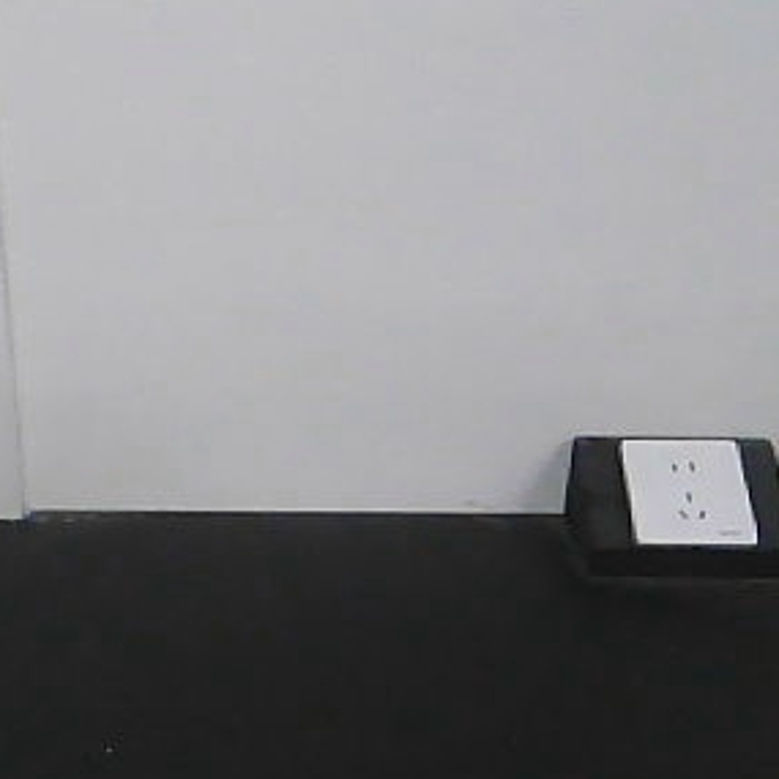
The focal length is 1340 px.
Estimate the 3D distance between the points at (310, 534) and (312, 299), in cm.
18.1
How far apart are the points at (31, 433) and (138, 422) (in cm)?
8.2
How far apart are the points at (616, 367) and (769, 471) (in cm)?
14.5
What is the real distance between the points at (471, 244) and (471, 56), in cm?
13.2
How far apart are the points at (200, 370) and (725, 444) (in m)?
0.399
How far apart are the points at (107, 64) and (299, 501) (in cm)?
36.1
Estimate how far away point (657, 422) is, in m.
1.015
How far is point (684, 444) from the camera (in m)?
1.009
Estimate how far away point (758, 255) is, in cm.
96.4
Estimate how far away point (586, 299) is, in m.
0.974
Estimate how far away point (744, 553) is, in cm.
96.3
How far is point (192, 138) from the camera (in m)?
0.934
